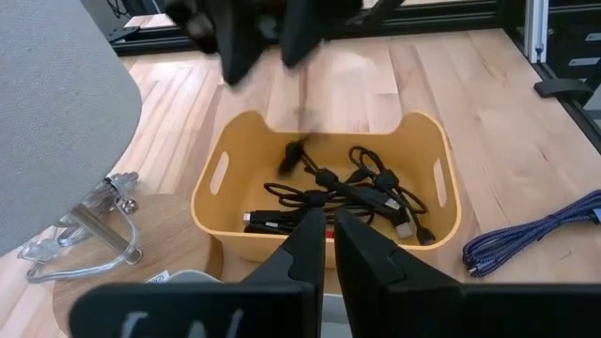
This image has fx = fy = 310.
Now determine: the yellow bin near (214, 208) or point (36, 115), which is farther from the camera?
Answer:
In this photo, of the yellow bin near (214, 208) and point (36, 115), the more distant one is the yellow bin near (214, 208).
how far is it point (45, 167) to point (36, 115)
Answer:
The actual distance between point (45, 167) and point (36, 115) is close to 0.021 m.
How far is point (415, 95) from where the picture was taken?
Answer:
From the viewpoint of this photo, point (415, 95) is 0.426 m away.
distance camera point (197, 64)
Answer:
Along the camera's viewing axis, point (197, 64) is 0.542 m out.
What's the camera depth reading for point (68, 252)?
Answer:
The distance between the lens and point (68, 252) is 0.288 m.
